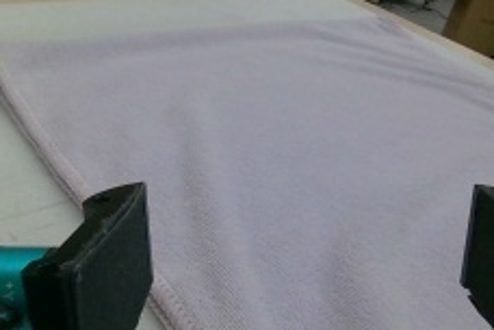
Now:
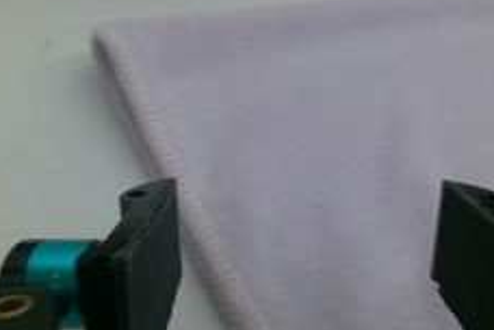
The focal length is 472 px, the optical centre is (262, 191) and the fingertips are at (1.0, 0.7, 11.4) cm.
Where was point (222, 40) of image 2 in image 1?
[67, 52]
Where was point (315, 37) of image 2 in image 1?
[136, 52]
